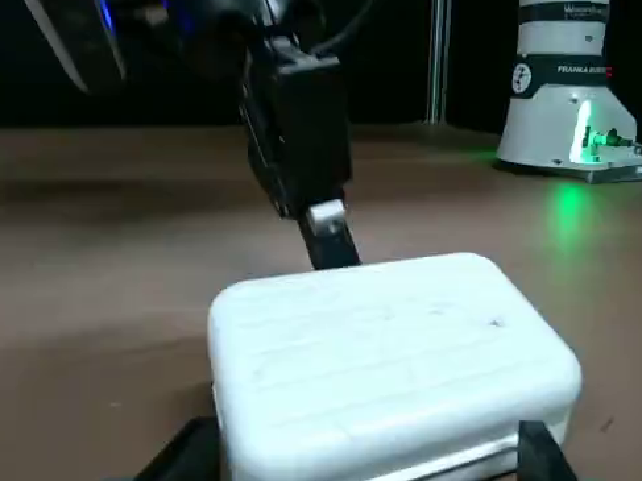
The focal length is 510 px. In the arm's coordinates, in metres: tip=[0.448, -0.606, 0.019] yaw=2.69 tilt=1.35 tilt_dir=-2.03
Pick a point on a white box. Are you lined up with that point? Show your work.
White box: at (376, 386)
Going straight down, the gripper lands at: (370, 424)
Gap right in the image ≈ 0.002 m
Gap up in the image ≈ -0.011 m (measured parallel to the ground, though from here the point appears above the landing spot)
Image right, in the arm's axes = (cos(yaw), sin(yaw)) = (cos(2.69), sin(2.69)) = (-0.900, 0.436)
Image up, in the arm's axes = (-sin(yaw), cos(yaw)) = (-0.436, -0.900)
Move = gap right × image right + gap up × image up = 0.002 × (-0.900, 0.436) + (-0.011) × (-0.436, -0.900) = (0.003, 0.011) m
Goal = tip + move = (0.448, -0.606) + (0.003, 0.011) = (0.451, -0.595) m
Length of the move = √(0.003² + 0.011²) = 0.011 m
Lined up (within 0.02 m)? 0.011 < 0.02, so yes
